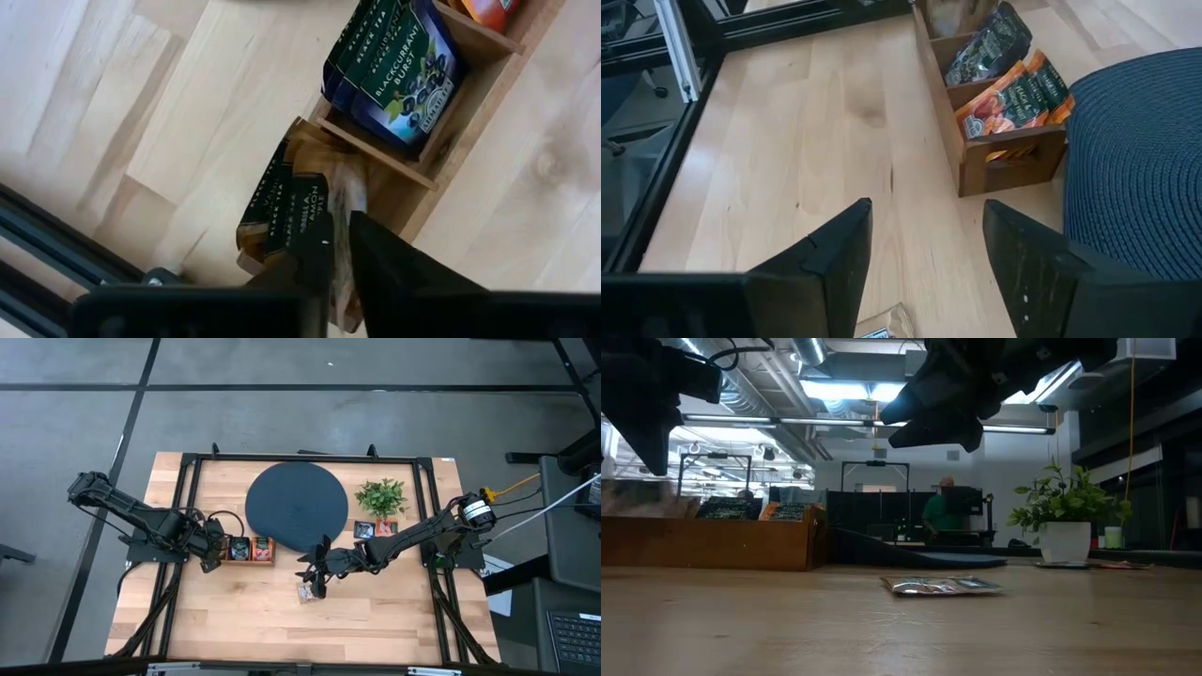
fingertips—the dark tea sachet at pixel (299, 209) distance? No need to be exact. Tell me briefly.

I'd put it at 3 cm.

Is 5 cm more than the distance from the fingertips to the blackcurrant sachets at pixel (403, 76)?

No.

